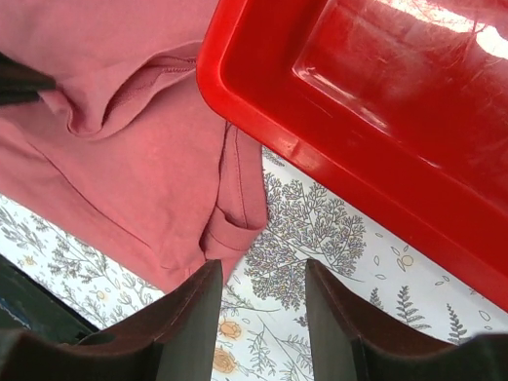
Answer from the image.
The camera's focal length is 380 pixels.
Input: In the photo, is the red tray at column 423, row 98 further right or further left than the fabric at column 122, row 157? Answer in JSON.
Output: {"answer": "right"}
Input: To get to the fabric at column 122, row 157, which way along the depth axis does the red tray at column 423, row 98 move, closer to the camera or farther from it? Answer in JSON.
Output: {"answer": "farther"}
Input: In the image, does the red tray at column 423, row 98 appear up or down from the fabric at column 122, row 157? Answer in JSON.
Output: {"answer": "up"}
